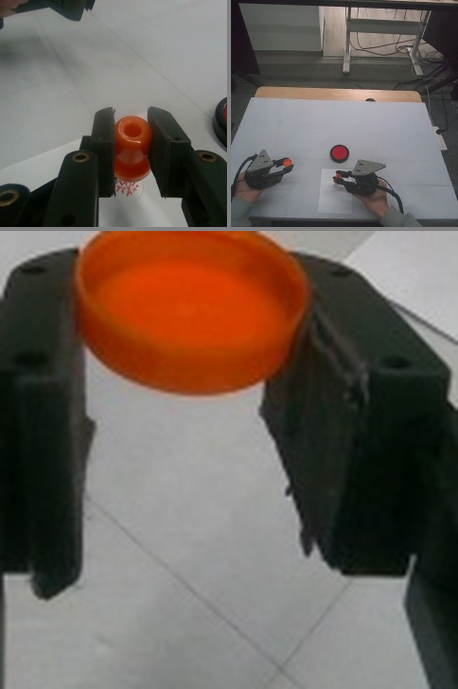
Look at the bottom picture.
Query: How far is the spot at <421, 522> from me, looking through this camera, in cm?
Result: 8.6 centimetres
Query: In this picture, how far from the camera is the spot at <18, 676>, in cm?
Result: 14.5 centimetres
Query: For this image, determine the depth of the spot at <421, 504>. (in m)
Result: 0.086 metres
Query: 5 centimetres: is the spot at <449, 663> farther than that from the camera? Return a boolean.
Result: true
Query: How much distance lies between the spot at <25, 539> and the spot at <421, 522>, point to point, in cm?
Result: 4.4 centimetres
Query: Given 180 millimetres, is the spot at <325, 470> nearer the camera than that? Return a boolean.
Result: true
